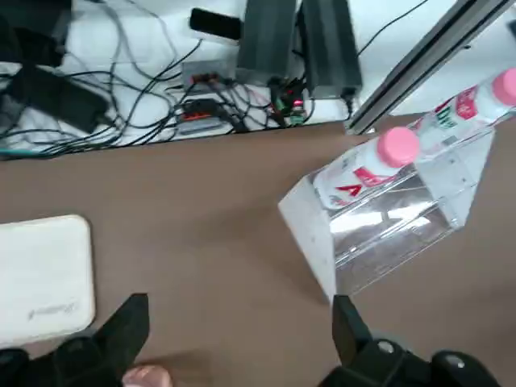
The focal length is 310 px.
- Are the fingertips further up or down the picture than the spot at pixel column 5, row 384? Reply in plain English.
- The fingertips are further up in the picture.
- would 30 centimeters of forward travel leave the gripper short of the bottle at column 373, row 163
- No.
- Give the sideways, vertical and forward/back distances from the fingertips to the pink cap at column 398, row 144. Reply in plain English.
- The TCP reaches the pink cap at column 398, row 144 after a tool-frame translation of 14.4 centimeters right, 8.3 centimeters up and 16.9 centimeters forward.
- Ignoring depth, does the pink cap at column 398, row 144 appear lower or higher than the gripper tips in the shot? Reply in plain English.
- The pink cap at column 398, row 144 is higher in the shot.
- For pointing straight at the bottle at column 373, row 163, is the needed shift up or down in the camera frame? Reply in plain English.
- For pointing at the bottle at column 373, row 163, the required shift in the wrist image is up.
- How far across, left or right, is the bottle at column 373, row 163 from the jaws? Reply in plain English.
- The off-center distance of the bottle at column 373, row 163 from the gripper centerline is 12.6 centimeters right.
